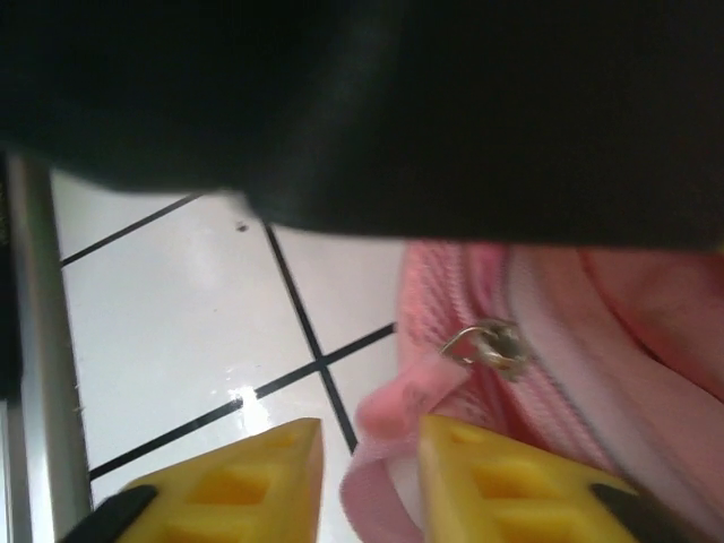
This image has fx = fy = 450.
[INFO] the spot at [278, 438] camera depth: 8.0cm
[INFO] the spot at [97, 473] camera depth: 16.6cm
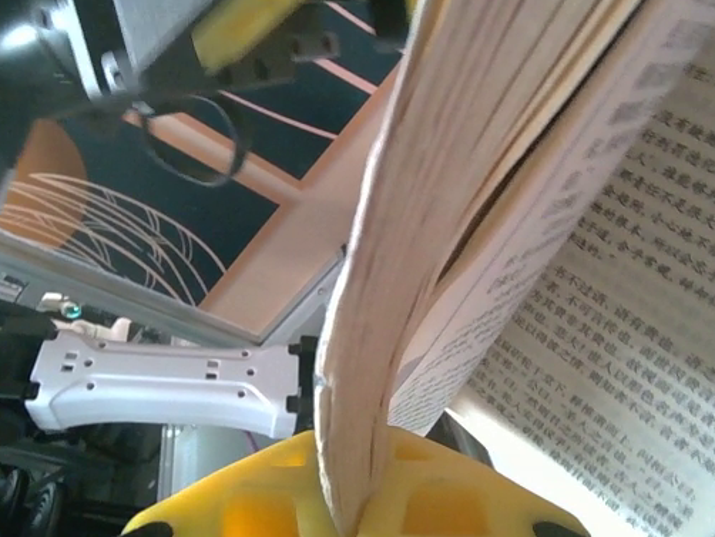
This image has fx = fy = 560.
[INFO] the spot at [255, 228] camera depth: 72.0cm
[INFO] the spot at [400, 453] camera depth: 8.2cm
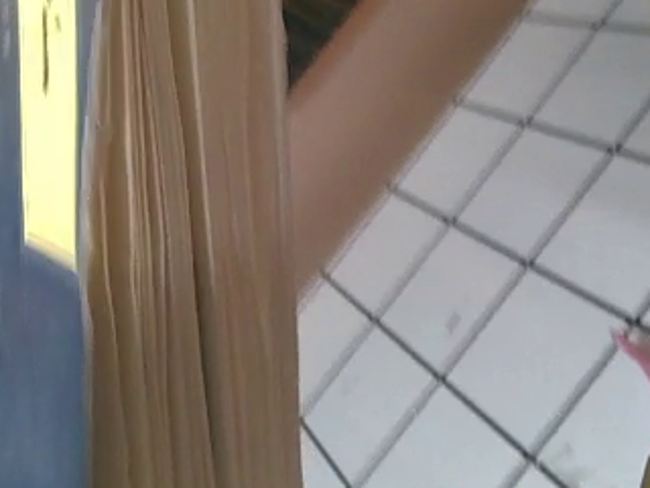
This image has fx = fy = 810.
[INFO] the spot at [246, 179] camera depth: 10.1cm
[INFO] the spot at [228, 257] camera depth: 10.1cm
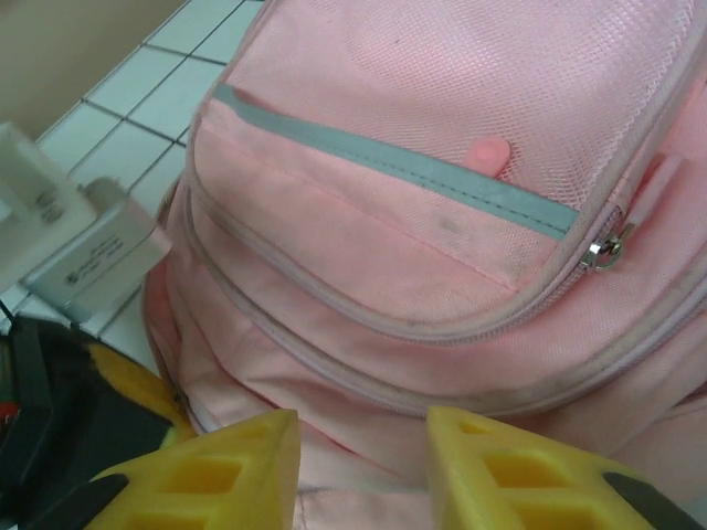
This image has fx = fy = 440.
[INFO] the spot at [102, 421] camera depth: 15.2cm
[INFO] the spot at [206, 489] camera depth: 7.2cm
